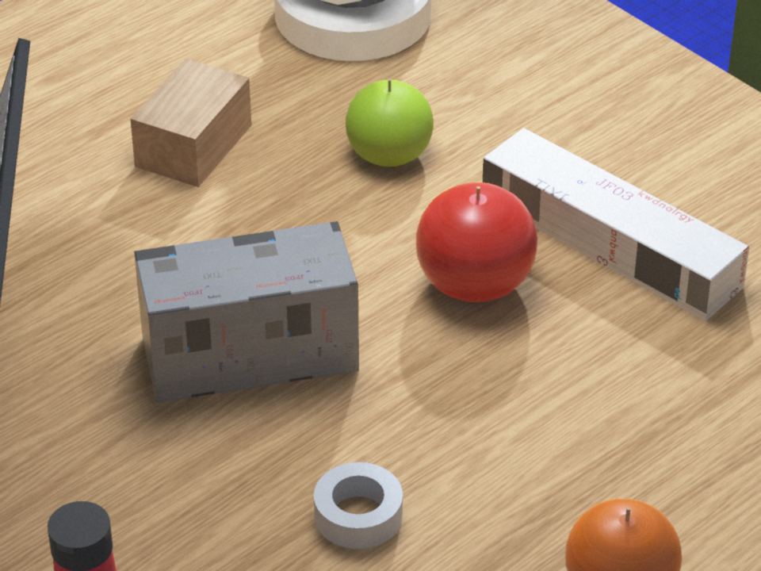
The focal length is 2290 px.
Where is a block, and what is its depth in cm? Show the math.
Location: (191, 122)
Opposite edges: (149, 170), (232, 73)
Span in the image = √((232 - 149)² + (170 - 73)²) = 128 px
Physical span ≈ 9.4 cm
Distance = focal length × physical span / span in the image = 2290 × 9.4 / 128 = 168.2 cm
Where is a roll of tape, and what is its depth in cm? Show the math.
Location: (358, 524)
Opposite edges: (314, 505), (402, 505)
Span in the image = 402 - 314 = 88 px
Physical span ≈ 5.3 cm
Distance = focal length × physical span / span in the image = 2290 × 5.3 / 88 = 137.9 cm
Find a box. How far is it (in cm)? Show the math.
Location: (248, 311)
Opposite edges: (141, 327), (357, 295)
Span in the image = √((357 - 141)² + (327 - 295)²) = 218 px
Physical span ≈ 14.0 cm
Distance = focal length × physical span / span in the image = 2290 × 14.0 / 218 = 147.1 cm
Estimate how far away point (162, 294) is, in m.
1.445
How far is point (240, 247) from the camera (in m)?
1.478
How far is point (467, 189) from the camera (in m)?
1.528
